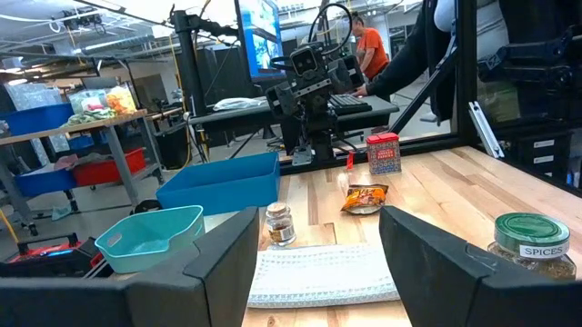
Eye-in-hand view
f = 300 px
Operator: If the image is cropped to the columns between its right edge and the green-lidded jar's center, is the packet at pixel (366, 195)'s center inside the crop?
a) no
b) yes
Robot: a) no
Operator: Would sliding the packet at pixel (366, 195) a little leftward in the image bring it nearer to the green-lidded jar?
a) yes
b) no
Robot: b) no
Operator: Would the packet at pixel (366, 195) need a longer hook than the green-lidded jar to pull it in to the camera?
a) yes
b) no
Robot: a) yes
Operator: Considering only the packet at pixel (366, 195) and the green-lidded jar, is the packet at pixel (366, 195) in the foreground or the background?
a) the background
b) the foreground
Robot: a) the background
